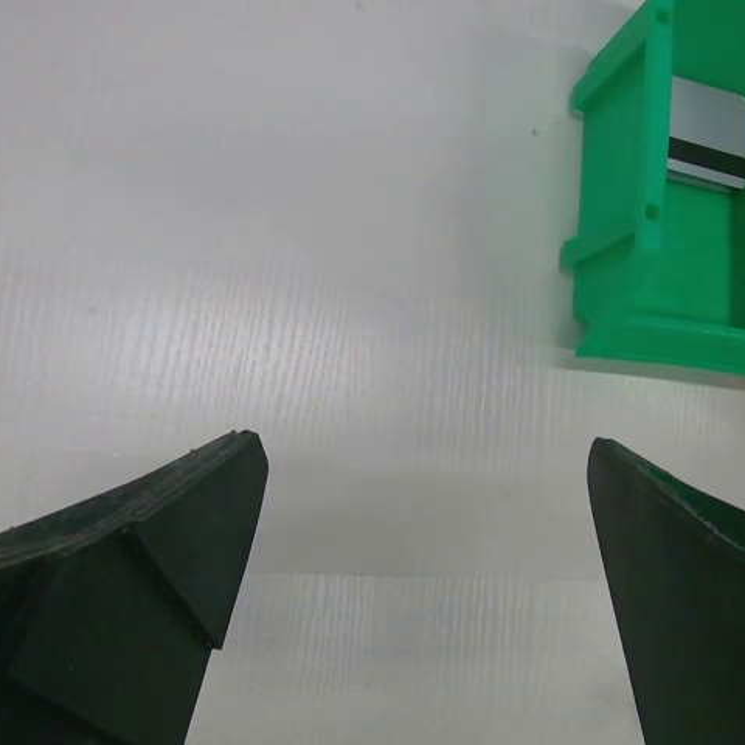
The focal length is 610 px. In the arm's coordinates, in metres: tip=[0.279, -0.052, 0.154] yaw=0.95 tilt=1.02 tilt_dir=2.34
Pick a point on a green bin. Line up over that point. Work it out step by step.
Green bin: pixel (724, 280)
Spot straight below the gripper: (352, 441)
Error right in the picture ≈ 0.211 m
Error up in the picture ≈ 0.095 m
Picture right, in the arm's axes = (cos(yaw), sin(yaw)) = (cos(0.95), sin(0.95)) = (0.582, 0.813)
Picture up, in the arm's axes = (-sin(yaw), cos(yaw)) = (-0.813, 0.582)
Move = error right × picture right + error up × picture up = 0.211 × (0.582, 0.813) + 0.095 × (-0.813, 0.582) = (0.046, 0.227) m
New position = tip + move = (0.279, -0.052) + (0.046, 0.227) = (0.325, 0.175) m
Length of the move = √(0.046² + 0.227²) = 0.232 m
Lined up before moving (within 0.02 m)? 0.232 ≥ 0.02, so no
